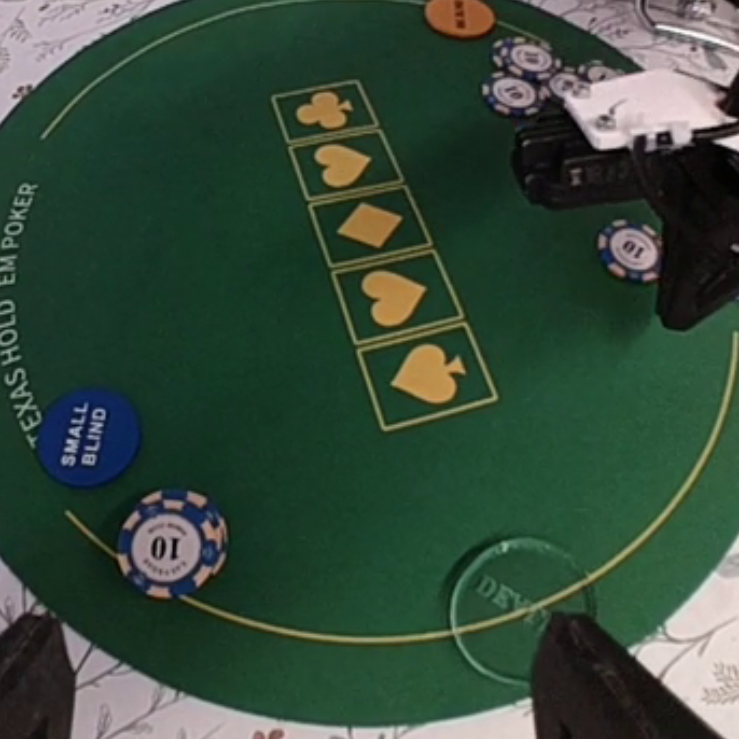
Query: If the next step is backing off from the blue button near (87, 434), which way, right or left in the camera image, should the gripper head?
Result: right
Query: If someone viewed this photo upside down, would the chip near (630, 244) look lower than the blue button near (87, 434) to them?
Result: yes
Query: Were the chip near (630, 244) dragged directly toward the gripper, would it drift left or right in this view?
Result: left
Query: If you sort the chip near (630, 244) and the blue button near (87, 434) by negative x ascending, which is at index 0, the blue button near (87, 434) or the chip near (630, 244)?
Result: the chip
